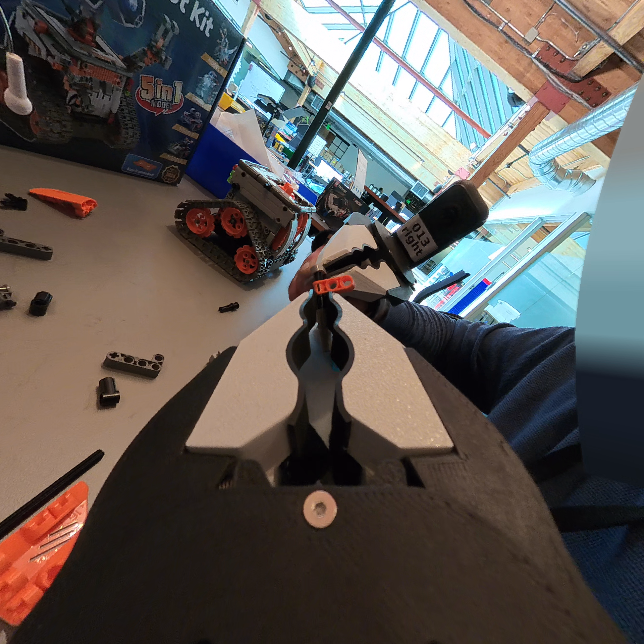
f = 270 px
Of the point at x=445, y=44 and the point at x=600, y=2, which one is farther from the camera? the point at x=445, y=44
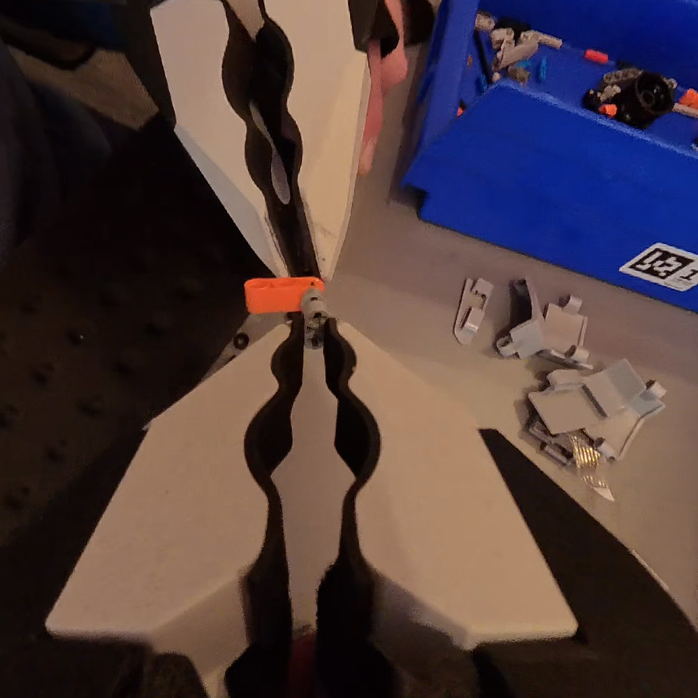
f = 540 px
Of the point at x=73, y=367 and the point at x=594, y=411, which one is farther from the camera? the point at x=594, y=411
